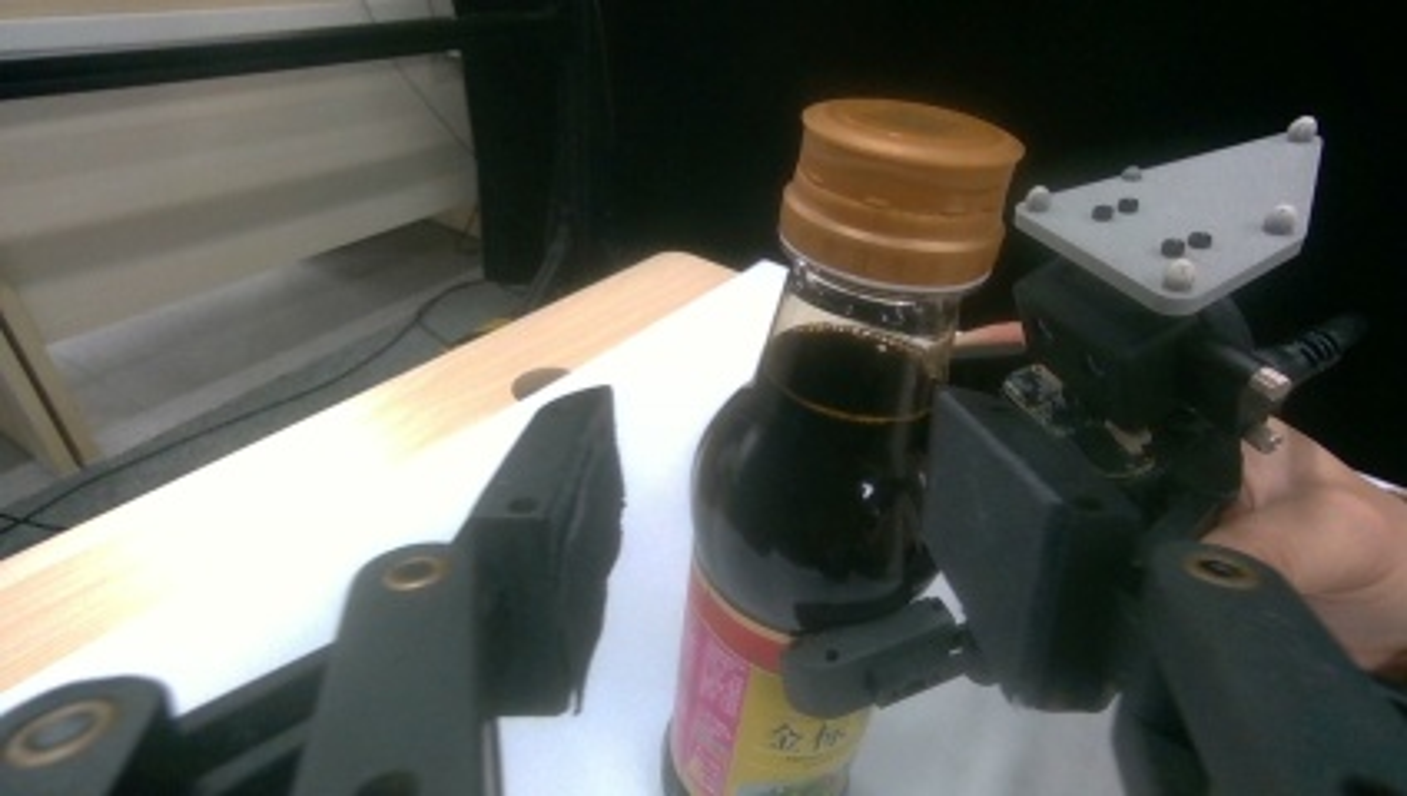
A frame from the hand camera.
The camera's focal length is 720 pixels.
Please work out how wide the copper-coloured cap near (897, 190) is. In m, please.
I'd put it at 0.037 meters.
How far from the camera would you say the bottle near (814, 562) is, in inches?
Its depth is about 6.1 inches.
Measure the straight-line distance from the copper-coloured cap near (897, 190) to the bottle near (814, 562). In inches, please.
Roughly 3.1 inches.
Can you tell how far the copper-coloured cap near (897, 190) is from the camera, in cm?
12.1 centimeters.
